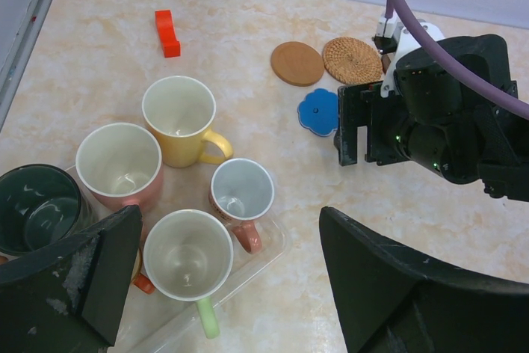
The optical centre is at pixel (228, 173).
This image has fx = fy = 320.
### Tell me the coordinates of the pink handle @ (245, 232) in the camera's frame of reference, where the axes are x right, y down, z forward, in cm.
(1.8, 6.3, 34.2)

